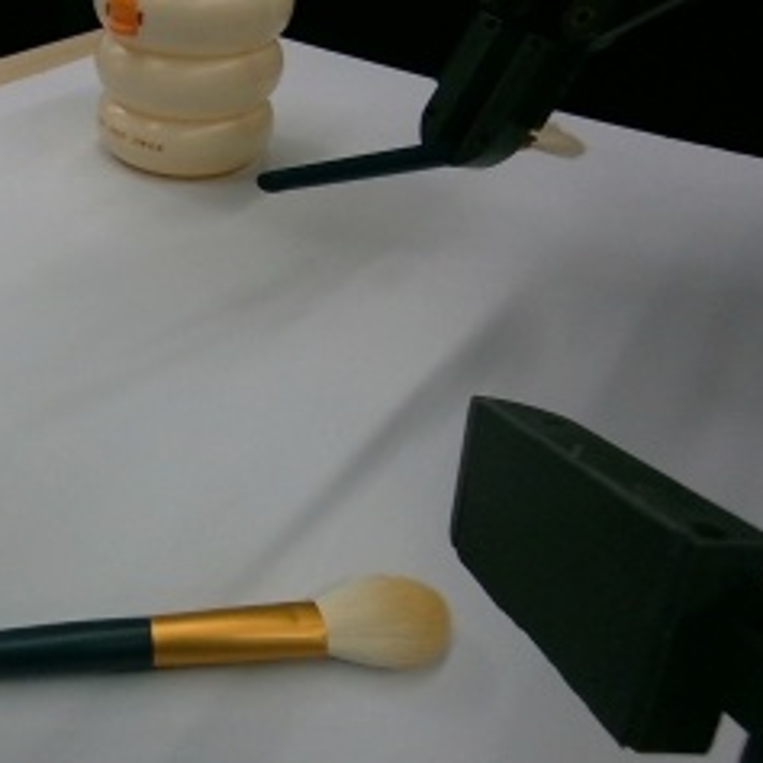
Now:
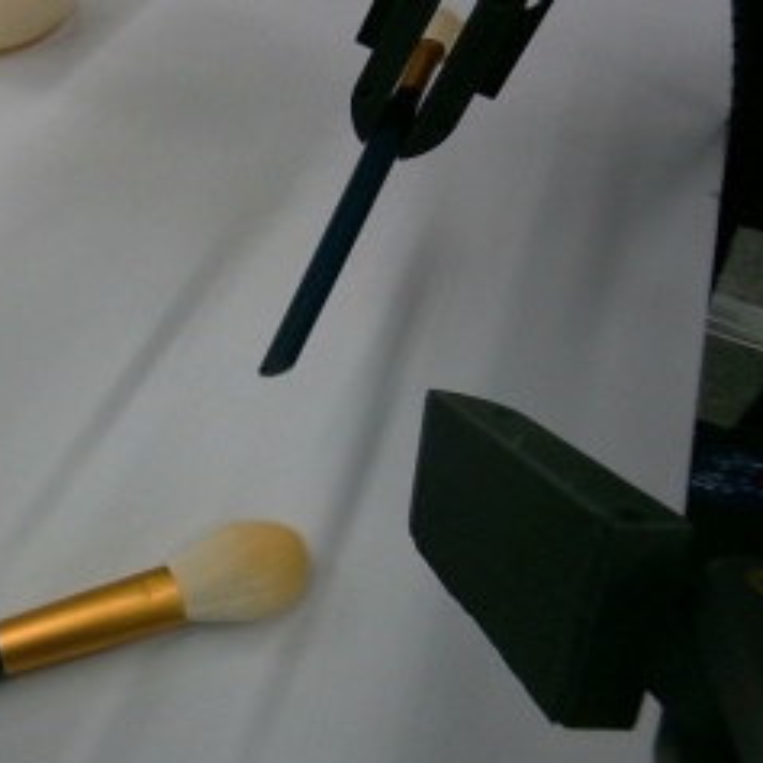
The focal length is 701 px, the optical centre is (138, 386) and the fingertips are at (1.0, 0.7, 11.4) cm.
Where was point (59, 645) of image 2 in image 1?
[208, 648]
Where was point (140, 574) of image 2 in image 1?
[288, 603]
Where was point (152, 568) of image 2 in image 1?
[301, 600]
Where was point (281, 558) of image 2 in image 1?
[423, 612]
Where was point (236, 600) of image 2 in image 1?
[377, 640]
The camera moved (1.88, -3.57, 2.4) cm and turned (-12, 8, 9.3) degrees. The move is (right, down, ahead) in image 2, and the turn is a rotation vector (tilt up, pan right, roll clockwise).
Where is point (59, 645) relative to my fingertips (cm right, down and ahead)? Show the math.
Same point in image 1: (208, 648)
Lens distortion: small
With the camera's turn undone = (208, 648) rotated by (12, -8, -9.3) degrees = (136, 484)
Parallax in y = 484 − 645 = -161 px
Pixels from centre = 484 − 386 = 98 px
Depth = (focal length × move down − pixels from centre × move ahead) ÷ parallax = (701 × (-3.57) − 98 × 2.4) ÷ (-161) = (-2502.57 − 235.2) ÷ (-161) = -2737.77 ÷ (-161) = 17.0 cm
Right of the camera = (x − centre x) × depth ÷ focal length = (59 − 138) × 17.0 ÷ 701 = -1.9 cm
Down from the camera = (y − centre y) × depth ÷ focal length = (645 − 386) × 17.0 ÷ 701 = 6.3 cm
From the fingertips = (right, down, depth) − fingertips = (-1.9, 6.3, 17.0) − (1.0, 0.7, 11.4) = (-2.9, 5.6, 5.6) cm
If I closed now, would that point be between the fingertips? no
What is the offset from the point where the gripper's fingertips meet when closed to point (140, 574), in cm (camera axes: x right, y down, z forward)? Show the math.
Same point in image 1: (288, 603)
Lens distortion: small
With the camera's turn undone = (288, 603) rotated by (12, -8, -9.3) degrees = (204, 430)
Parallax in y = 430 − 574 = -144 px
Pixels from centre = 430 − 386 = 44 px
Depth = (focal length × move down − pixels from centre × move ahead) ÷ parallax = (701 × (-3.57) − 44 × 2.4) ÷ (-144) = (-2502.57 − 105.6) ÷ (-144) = -2608.17 ÷ (-144) = 18.1 cm
Right of the camera = (x − centre x) × depth ÷ focal length = (140 − 138) × 18.1 ÷ 701 = 0.1 cm
Down from the camera = (y − centre y) × depth ÷ focal length = (574 − 386) × 18.1 ÷ 701 = 4.9 cm
From the fingertips = (right, down, depth) − fingertips = (0.1, 4.9, 18.1) − (1.0, 0.7, 11.4) = (-0.9, 4.2, 6.7) cm
If I closed now, would that point be between the fingertips? no
